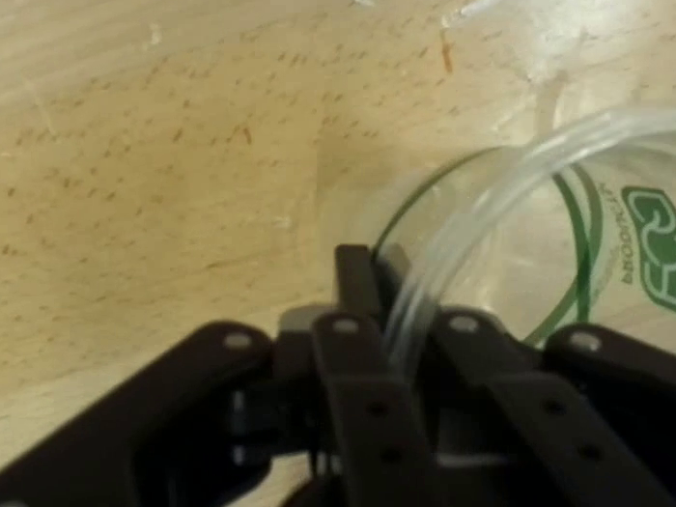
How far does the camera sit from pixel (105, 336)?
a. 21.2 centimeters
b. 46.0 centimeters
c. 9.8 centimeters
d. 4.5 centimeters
a
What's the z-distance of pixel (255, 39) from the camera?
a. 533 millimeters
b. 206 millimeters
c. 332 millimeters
b
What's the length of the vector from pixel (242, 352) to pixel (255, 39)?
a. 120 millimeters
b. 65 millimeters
a
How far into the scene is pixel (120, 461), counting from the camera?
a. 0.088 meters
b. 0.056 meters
a
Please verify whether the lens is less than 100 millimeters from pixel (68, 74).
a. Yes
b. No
b
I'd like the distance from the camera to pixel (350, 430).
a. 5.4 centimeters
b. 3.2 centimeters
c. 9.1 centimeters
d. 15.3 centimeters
c
